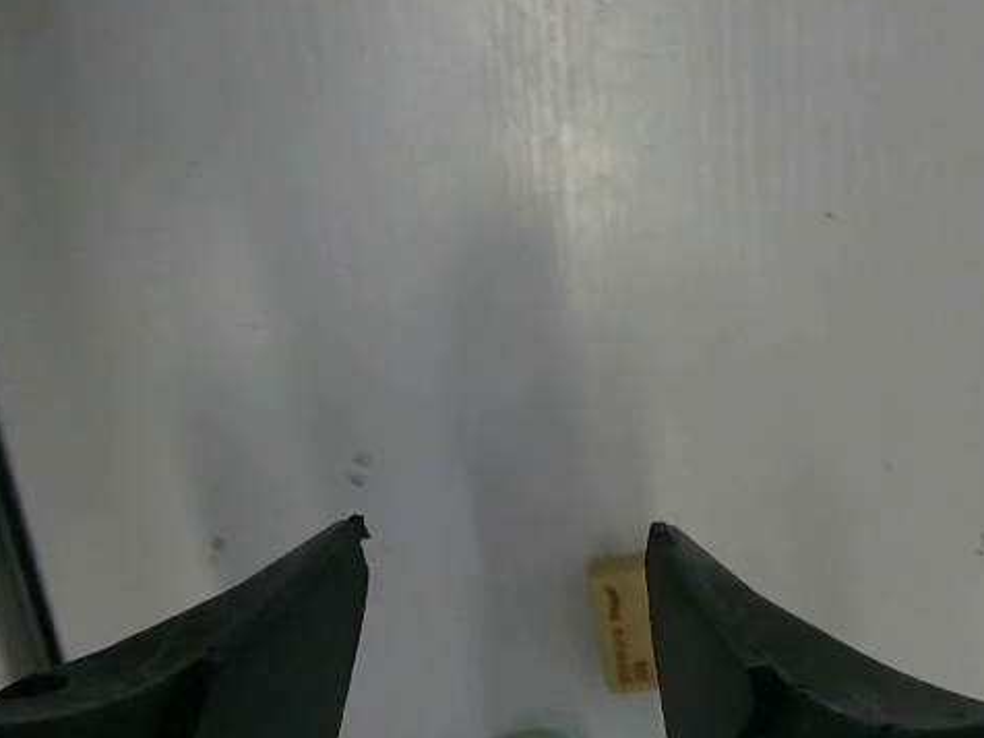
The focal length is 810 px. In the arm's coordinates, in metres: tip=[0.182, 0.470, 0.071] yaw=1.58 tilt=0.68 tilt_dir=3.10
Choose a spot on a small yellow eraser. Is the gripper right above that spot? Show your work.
Small yellow eraser: pixel (621, 596)
Where the gripper would land: (502, 476)
Offset right in the picture: about 0.029 m
Offset up in the picture: about -0.028 m
Picture right, in the arm's axes = (cos(yaw), sin(yaw)) = (cos(1.58), sin(1.58)) = (-0.009, 1.000)
Picture up, in the arm's axes = (-sin(yaw), cos(yaw)) = (-1.000, -0.009)
Move = offset right * picture right + offset up * picture up = 0.029 * (-0.009, 1.000) + (-0.028) * (-1.000, -0.009) = (0.028, 0.029) m
New position = tip + move = (0.182, 0.470) + (0.028, 0.029) = (0.210, 0.499) m
Distance to move = sqrt(0.028^2 + 0.029^2) = 0.040 m
Lined up (within 0.02 m)? 0.040 >= 0.02, so no
